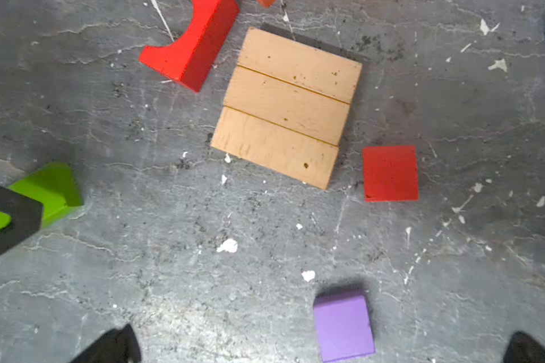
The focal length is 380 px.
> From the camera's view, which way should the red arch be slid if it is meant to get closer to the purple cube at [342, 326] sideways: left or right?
right
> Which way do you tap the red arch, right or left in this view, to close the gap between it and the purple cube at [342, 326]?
right
